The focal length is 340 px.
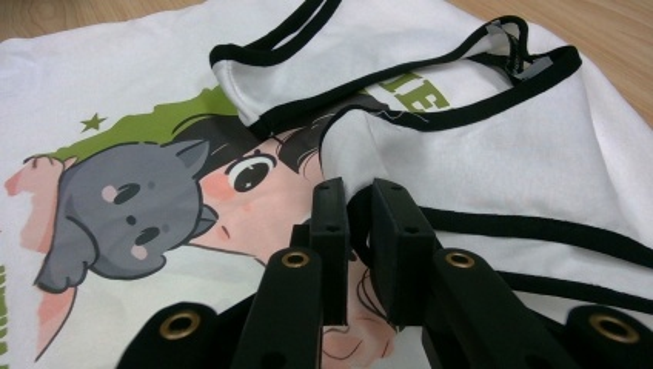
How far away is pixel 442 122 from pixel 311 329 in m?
0.132

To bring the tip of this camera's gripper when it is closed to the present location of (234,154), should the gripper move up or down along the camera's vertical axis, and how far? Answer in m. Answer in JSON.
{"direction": "up", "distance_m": 0.021}

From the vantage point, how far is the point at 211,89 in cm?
18.6

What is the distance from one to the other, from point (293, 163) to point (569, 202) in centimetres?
10.8

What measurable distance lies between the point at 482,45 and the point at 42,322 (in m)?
0.249

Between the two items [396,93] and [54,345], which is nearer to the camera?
[54,345]

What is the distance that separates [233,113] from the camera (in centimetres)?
17.7

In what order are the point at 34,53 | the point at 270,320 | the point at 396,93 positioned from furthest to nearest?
the point at 34,53, the point at 396,93, the point at 270,320

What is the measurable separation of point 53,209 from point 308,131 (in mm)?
120

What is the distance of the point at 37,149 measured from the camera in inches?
6.50

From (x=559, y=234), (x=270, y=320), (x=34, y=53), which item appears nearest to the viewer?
(x=270, y=320)

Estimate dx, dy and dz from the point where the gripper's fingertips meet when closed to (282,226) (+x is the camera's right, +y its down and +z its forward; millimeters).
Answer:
(-27, 11, 29)

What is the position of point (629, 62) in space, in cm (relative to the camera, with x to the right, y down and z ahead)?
(18.9, -7.6, 20.8)

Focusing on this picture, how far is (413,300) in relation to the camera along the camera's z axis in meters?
0.072

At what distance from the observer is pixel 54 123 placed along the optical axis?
17.4cm

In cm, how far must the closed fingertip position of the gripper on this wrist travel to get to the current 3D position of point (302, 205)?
3.9

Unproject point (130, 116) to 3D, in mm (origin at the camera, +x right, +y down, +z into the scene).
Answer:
(-103, -36, 176)

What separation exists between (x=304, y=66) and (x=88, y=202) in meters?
0.128

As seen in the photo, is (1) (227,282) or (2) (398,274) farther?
(1) (227,282)

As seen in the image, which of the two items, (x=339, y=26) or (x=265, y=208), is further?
(x=339, y=26)

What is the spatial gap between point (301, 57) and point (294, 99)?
0.037m

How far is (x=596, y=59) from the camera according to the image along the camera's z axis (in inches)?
8.23

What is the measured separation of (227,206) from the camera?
0.146 metres

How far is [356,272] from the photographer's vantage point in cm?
11.7

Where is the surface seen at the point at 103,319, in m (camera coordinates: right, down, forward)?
(-0.081, 0.049, 0.121)

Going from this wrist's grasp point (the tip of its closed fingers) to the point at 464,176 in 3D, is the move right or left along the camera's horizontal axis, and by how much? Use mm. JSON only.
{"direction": "right", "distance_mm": 39}

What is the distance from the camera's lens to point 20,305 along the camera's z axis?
125mm
